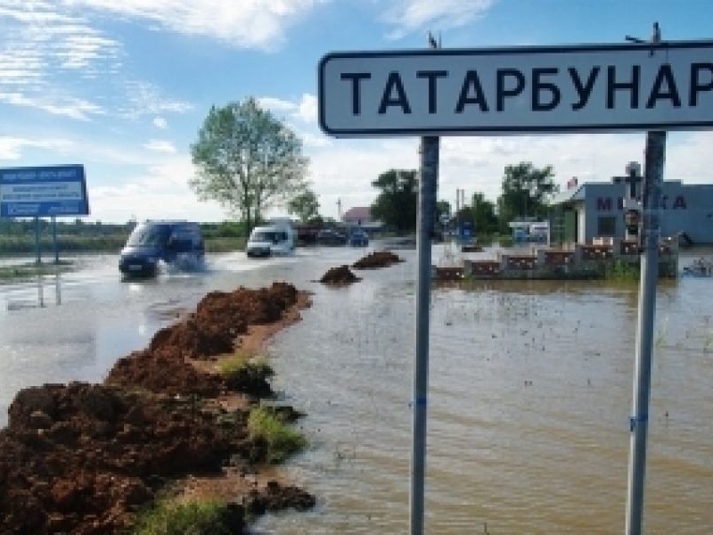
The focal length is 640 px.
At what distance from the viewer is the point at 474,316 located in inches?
618

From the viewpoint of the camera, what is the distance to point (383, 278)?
26986 mm

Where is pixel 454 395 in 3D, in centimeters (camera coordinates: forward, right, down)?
(844, 131, 170)

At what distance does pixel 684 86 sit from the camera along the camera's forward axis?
216 centimetres

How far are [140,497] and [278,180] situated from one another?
62310 mm

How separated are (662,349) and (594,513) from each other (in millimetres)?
7102

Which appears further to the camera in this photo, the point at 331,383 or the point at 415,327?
the point at 331,383

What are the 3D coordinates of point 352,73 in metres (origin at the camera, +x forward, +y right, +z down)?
(2.23, -0.01, -0.68)

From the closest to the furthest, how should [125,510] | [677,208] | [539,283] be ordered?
[125,510], [539,283], [677,208]

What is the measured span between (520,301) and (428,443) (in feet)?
41.4

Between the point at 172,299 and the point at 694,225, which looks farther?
the point at 694,225

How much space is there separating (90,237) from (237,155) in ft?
52.5

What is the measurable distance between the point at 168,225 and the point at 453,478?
27.6 metres

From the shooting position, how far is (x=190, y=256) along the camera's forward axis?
33.6 meters

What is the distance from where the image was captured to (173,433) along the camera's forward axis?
20.1ft

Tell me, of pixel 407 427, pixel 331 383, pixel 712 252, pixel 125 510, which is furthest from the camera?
pixel 712 252

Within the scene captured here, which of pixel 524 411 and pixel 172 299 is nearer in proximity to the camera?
pixel 524 411

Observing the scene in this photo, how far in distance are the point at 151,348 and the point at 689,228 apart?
4431cm

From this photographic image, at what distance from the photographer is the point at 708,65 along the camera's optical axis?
2.14 m

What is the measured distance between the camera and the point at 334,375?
969 centimetres

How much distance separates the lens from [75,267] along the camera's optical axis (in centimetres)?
3520

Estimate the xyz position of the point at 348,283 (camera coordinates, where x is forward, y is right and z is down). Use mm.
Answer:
(24586, -325, 635)

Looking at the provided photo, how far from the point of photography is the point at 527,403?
807 cm
